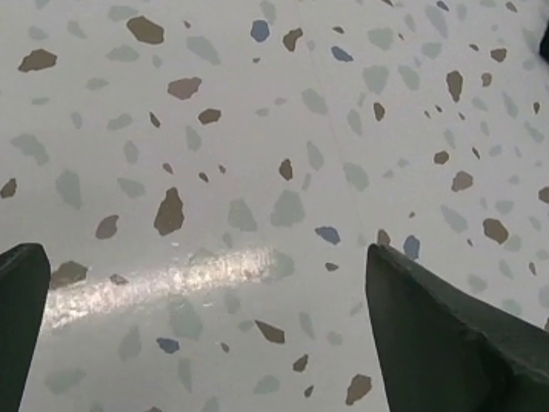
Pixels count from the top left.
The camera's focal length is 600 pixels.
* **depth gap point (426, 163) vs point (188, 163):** 2.9 inches
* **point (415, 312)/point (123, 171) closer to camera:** Point (415, 312)
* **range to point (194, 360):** 11.3 inches
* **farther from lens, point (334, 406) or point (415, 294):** Point (334, 406)
